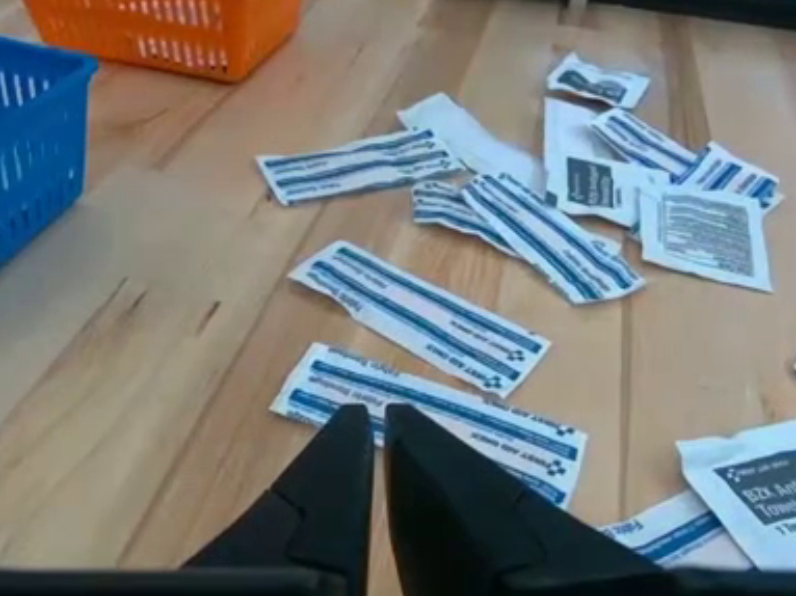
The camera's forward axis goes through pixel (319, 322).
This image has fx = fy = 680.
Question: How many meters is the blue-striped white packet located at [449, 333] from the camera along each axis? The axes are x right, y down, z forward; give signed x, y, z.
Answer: (0.045, 0.004, 0.230)

